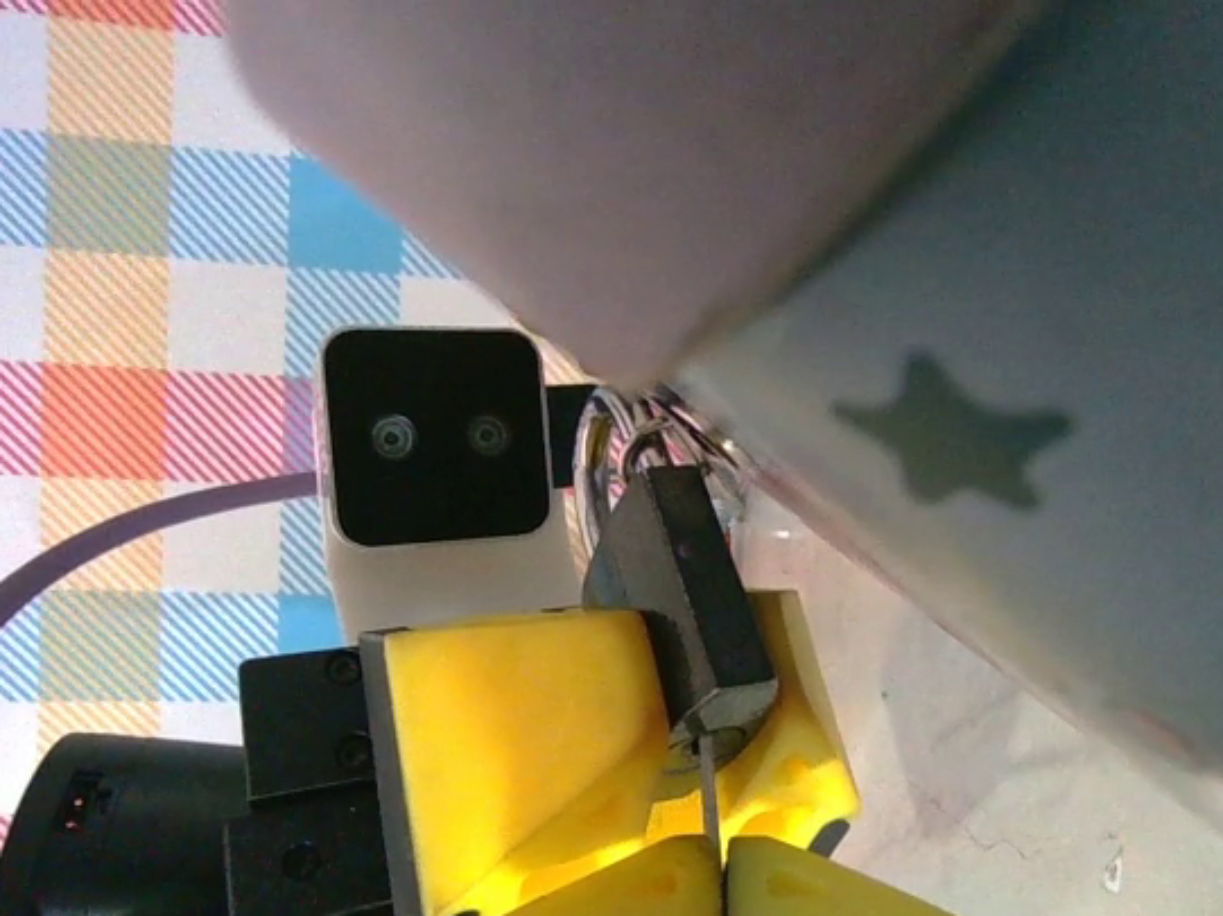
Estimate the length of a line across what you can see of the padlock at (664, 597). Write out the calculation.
True size ≈ 3.2 cm
Opposite edges: (626, 495), (726, 759)
Size in the image = sqrt((726 - 626)^2 + (759 - 495)^2) = 282 px
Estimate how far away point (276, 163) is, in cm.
70.0
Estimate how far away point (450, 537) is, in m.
0.174
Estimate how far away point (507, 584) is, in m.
0.178
